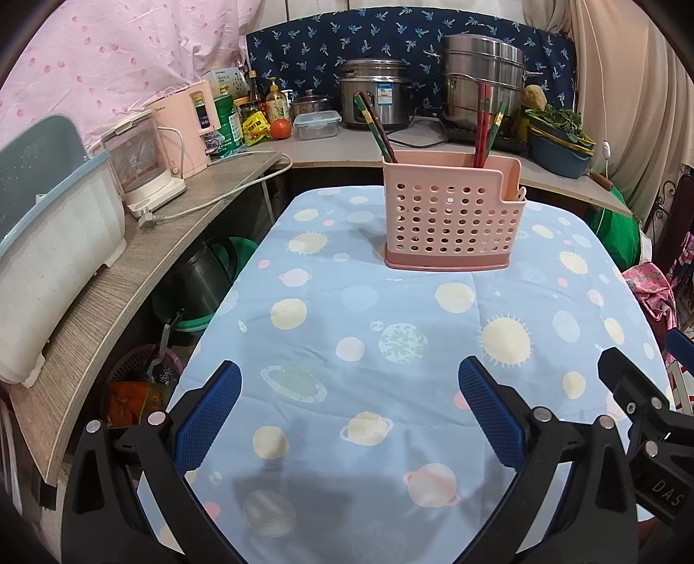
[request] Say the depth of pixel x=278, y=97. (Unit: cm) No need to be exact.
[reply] 84
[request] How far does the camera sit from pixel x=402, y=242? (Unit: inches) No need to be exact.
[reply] 13
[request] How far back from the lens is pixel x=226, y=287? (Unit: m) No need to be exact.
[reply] 0.65
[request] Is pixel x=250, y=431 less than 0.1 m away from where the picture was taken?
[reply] No
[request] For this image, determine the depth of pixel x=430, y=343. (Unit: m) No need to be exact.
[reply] 0.27
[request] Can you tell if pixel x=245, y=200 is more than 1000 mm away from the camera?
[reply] No
